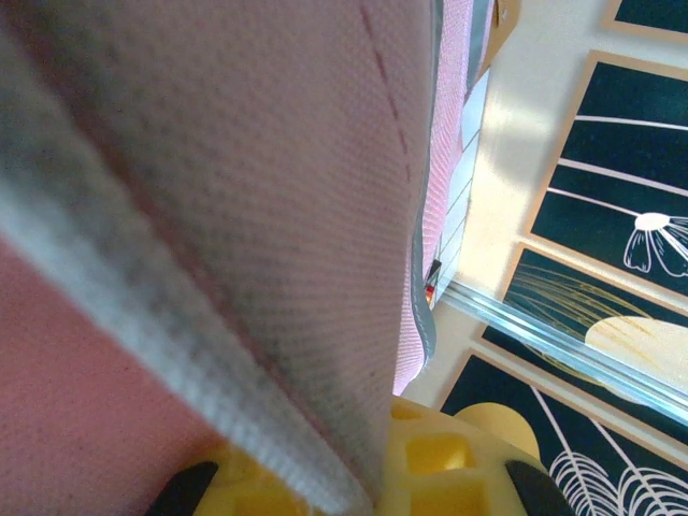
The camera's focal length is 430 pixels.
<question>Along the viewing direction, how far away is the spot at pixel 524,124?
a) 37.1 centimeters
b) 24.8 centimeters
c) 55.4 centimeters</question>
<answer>c) 55.4 centimeters</answer>
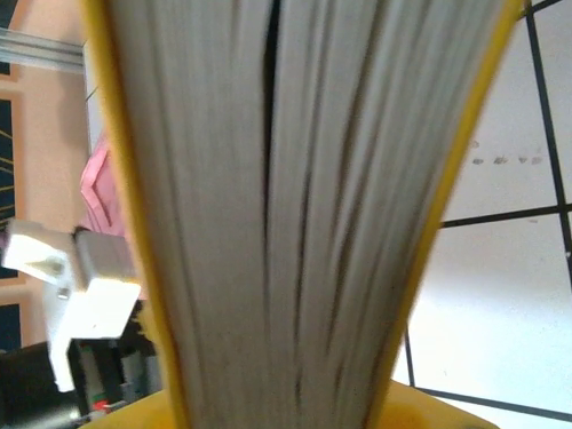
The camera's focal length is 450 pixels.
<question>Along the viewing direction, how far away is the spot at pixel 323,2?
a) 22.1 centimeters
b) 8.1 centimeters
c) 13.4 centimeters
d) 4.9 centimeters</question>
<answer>d) 4.9 centimeters</answer>
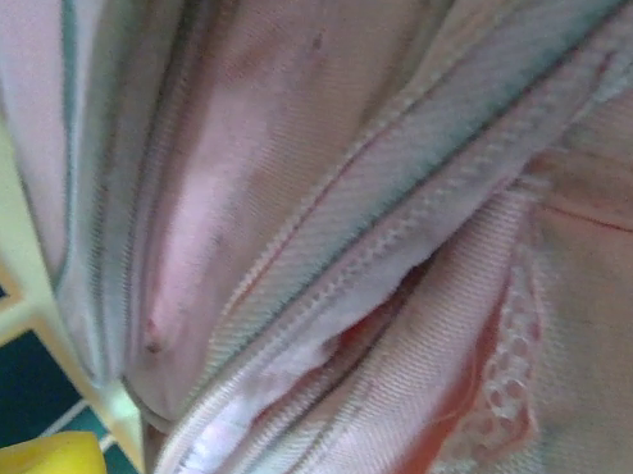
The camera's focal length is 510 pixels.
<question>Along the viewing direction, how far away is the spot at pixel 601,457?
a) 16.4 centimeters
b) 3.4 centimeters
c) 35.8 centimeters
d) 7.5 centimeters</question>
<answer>d) 7.5 centimeters</answer>
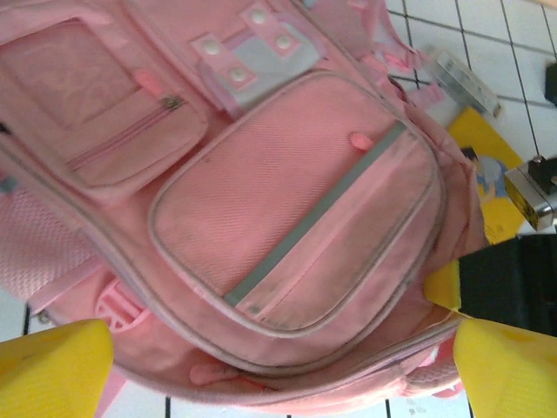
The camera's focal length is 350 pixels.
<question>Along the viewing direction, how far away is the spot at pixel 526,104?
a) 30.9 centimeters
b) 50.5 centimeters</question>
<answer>b) 50.5 centimeters</answer>
